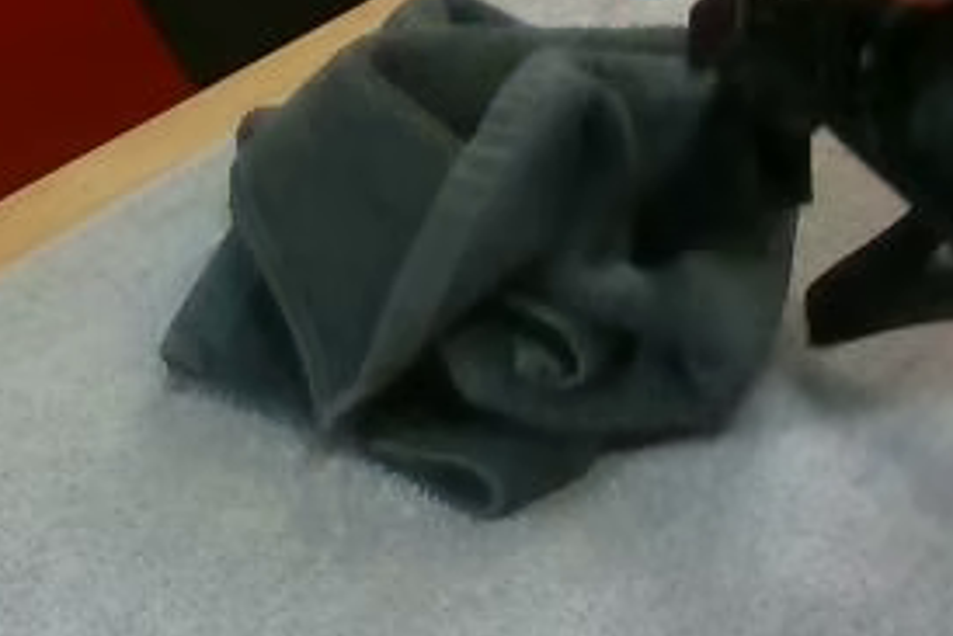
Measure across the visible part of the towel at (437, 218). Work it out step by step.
True size ≈ 15.4 cm
Opposite edges: (237, 146), (776, 341)
Size in pixels = √((776 - 237)² + (341 - 146)²) = 573 px
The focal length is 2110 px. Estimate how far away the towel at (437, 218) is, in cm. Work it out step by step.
Distance from the camera = focal length × true size / size in pixels = 2110 × 15.4 / 573 = 56.7 cm
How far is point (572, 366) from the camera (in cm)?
55.5
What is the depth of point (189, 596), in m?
0.554
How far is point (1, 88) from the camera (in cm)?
93.2
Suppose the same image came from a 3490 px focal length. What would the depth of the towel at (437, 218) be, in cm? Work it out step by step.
Distance from the camera = focal length × true size / size in pixels = 3490 × 15.4 / 573 = 93.8 cm
